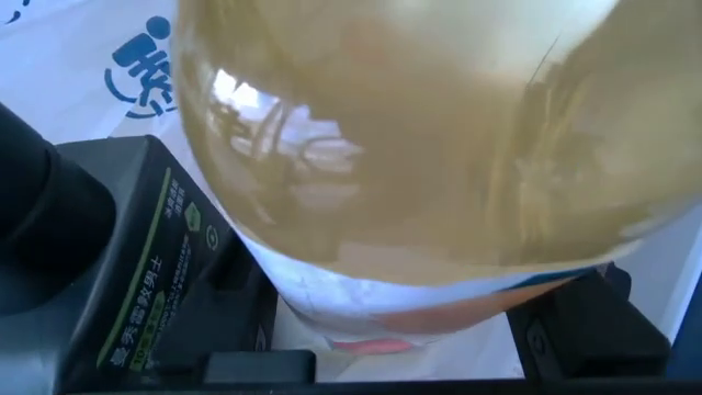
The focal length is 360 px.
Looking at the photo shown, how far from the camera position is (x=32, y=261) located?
0.06m

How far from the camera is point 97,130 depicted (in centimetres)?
15.0

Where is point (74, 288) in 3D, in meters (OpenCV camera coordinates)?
(-0.054, 0.018, 0.069)

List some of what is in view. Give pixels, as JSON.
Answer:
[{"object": "tea bottle", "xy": [406, 165]}]

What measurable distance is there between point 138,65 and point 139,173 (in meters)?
0.10

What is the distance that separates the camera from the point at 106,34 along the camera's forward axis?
13.7 cm

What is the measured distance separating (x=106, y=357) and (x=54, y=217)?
29mm

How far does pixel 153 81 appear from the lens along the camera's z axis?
0.16 metres

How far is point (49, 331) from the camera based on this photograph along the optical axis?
0.215ft

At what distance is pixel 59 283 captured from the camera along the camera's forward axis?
6.8 cm

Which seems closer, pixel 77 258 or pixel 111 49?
pixel 77 258

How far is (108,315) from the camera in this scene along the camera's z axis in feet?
0.23

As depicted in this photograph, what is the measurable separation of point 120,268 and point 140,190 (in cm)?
1.8

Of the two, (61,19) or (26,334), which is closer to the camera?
(26,334)

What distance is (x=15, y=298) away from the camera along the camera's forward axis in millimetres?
65

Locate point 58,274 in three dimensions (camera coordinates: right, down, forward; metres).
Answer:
(-0.055, 0.015, 0.067)
